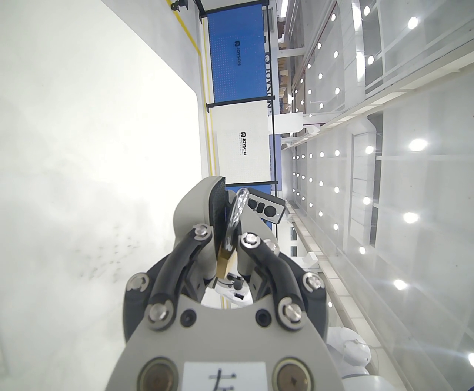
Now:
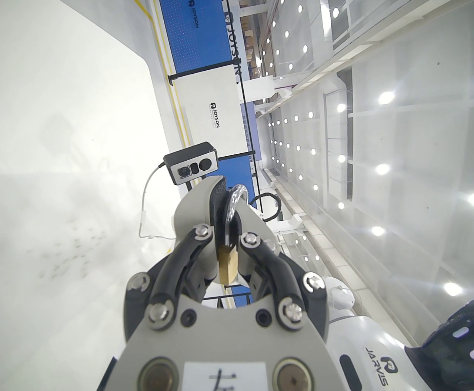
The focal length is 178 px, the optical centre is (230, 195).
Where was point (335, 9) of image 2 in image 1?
[371, 56]
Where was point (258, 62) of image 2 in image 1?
[289, 98]
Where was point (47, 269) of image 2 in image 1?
[88, 270]
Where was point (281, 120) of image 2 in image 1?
[306, 155]
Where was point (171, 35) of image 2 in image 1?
[214, 69]
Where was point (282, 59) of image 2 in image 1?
[313, 98]
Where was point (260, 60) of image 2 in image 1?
[292, 98]
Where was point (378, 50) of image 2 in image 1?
[411, 98]
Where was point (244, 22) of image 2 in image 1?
[281, 62]
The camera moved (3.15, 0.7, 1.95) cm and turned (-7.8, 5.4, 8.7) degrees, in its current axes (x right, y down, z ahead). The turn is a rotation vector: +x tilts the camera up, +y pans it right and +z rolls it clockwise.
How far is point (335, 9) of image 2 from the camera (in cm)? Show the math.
Same point in image 1: (371, 56)
Lens distortion: too large to triangulate
Depth by eye ≈ 429.9 cm
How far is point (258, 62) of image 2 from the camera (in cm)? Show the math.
Same point in image 1: (289, 98)
Lens distortion: too large to triangulate
Depth by eye ≈ 741.9 cm
